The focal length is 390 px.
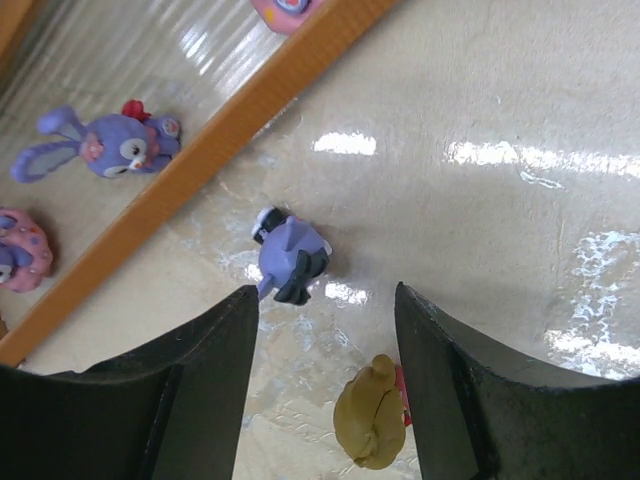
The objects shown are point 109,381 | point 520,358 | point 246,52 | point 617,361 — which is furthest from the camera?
point 246,52

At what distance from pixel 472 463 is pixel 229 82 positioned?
22.0 cm

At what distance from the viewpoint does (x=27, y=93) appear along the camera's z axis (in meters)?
0.288

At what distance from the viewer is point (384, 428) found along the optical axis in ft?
0.547

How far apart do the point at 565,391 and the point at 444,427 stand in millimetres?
47

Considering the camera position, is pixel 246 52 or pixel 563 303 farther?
pixel 246 52

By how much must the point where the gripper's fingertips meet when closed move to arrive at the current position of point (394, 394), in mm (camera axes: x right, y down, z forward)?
(32, 50, 29)

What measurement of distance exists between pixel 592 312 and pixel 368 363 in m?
0.111

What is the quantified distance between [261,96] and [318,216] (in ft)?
0.223

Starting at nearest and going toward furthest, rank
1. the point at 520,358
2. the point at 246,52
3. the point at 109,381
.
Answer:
the point at 109,381 < the point at 520,358 < the point at 246,52

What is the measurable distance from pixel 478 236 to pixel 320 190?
0.278ft

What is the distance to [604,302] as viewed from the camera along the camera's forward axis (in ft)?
0.561

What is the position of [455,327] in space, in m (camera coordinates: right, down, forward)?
(0.032, 0.021, 0.100)

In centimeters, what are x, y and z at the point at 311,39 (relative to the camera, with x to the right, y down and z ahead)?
(-0.8, -9.4, 17.9)

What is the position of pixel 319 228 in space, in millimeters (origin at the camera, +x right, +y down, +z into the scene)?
(-5, -10, 218)

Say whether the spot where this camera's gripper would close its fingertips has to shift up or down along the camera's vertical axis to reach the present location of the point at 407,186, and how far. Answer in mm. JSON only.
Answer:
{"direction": "up", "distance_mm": 48}

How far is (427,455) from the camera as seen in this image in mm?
100

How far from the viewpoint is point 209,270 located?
0.250 m

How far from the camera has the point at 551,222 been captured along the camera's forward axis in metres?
0.175

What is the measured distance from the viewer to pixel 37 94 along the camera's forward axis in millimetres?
285

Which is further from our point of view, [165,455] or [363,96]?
[363,96]

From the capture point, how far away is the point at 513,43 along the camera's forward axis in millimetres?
171

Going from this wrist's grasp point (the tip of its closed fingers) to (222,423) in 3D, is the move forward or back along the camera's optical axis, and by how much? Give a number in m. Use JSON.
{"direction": "back", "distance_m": 0.048}

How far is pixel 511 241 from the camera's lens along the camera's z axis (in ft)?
0.598

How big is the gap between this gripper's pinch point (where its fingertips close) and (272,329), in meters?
0.100

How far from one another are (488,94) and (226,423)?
0.170 meters

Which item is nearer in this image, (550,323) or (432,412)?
(432,412)
